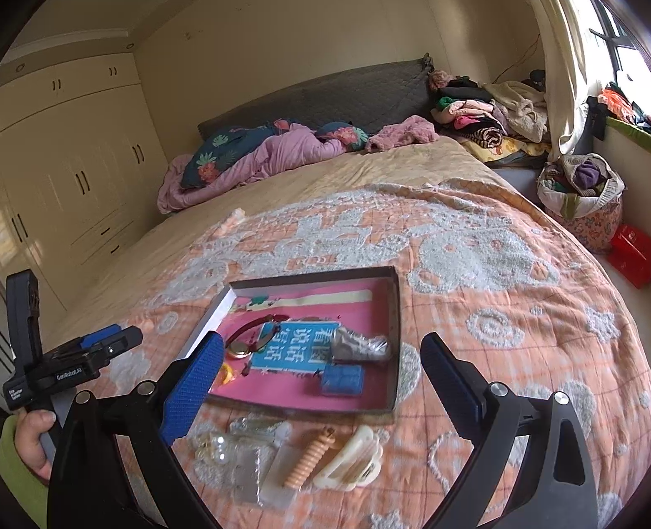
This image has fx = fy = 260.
please estimate depth for the spot at pixel <386, 403>
23cm
Compute the depth difference, the spot at pixel <385, 334> minus the spot at pixel <251, 480>.
13cm
Given the spot at pixel <427, 264> and the spot at pixel <210, 430>, return the one closer to the camera.
the spot at pixel <210, 430>
So how far away from us is the spot at pixel <277, 150> in this picture?
141cm
What depth would a depth sensor at the camera report for the spot at pixel <180, 160>?
156cm
Distance between the spot at pixel <385, 334> and the spot at pixel <180, 160> please
191cm
